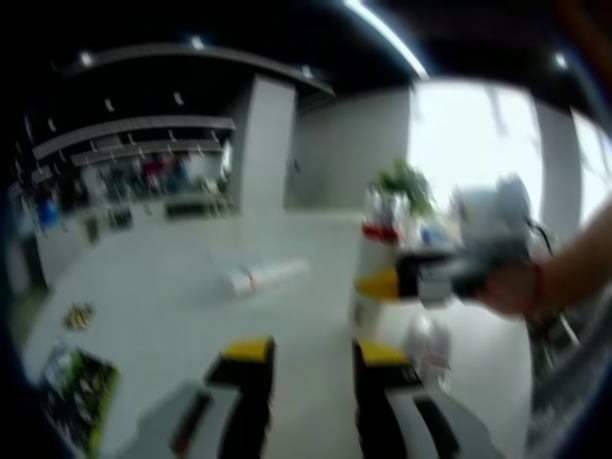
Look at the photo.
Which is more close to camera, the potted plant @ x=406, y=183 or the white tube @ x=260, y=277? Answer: The white tube.
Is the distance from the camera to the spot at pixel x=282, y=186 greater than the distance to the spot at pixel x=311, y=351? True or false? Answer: True.
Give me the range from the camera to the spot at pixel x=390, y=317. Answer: 26.3 cm.
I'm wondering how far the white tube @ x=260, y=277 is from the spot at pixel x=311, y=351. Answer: 15.3 cm.
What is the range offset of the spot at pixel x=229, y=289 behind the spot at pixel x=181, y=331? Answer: 11.3 cm.
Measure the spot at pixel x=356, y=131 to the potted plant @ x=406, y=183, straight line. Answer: 207.1 cm.
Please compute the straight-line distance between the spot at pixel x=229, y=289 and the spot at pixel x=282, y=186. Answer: 274.8 cm.
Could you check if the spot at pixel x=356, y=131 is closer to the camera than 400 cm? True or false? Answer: True.
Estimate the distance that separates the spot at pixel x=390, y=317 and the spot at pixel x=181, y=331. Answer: 27.7 cm.
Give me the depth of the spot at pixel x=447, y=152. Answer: 170.6 cm.
